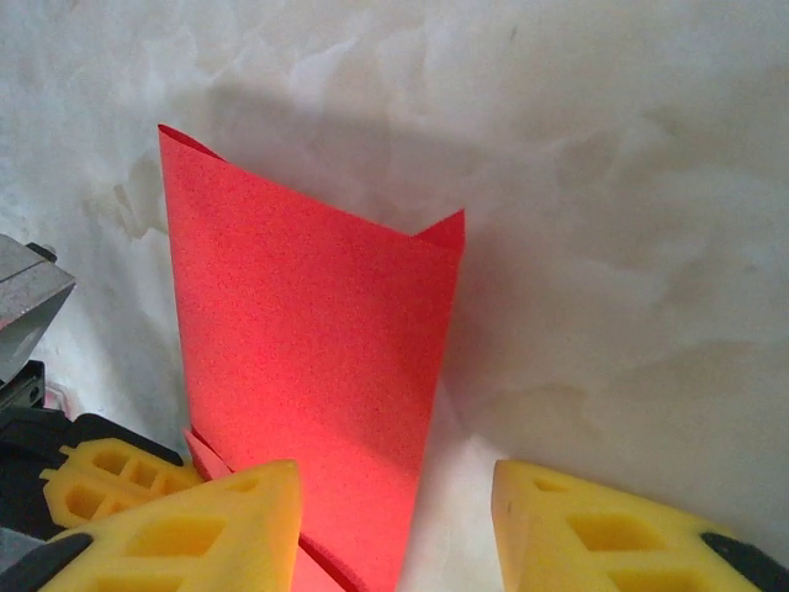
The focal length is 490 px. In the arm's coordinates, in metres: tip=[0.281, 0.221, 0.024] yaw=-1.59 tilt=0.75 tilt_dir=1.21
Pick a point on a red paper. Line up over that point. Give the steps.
Red paper: at (313, 308)
Spot straight below the gripper: (439, 456)
Gap right in the picture ~ -0.029 m
Gap up in the picture ~ 0.030 m
Picture right, in the arm's axes = (cos(yaw), sin(yaw)) = (cos(-1.59), sin(-1.59)) = (-0.019, -1.000)
Picture up, in the arm's axes = (-sin(yaw), cos(yaw)) = (1.000, -0.019)
Move = gap right * picture right + gap up * picture up = -0.029 * (-0.019, -1.000) + 0.030 * (1.000, -0.019) = (0.031, 0.028) m
New position = tip + move = (0.281, 0.221) + (0.031, 0.028) = (0.312, 0.249) m
Distance to move = sqrt(0.031**2 + 0.028**2) = 0.042 m
Lined up to begin with (within 0.02 m)? 0.042 >= 0.02, so no
